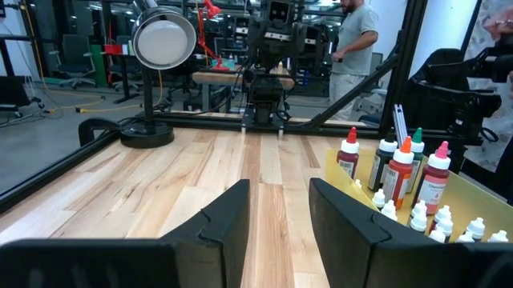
Question: From the tips of the fingers, how far is it to the white cap located at (499, 235)? No need to be exact. Reply in plain English.
Answer: Distance is 360 mm.

Question: Compute the lateral displacement of the orange-capped food colouring bottle located at (397, 176) from the center of the fingertips. No need to be exact. Reply in plain English.
Answer: Estimate: 210 mm to the right.

Question: How much does the wrist need to advance for the fingertips to be even with the orange-capped food colouring bottle located at (397, 176)? No need to be exact. Reply in plain English.
Answer: Still 273 mm.

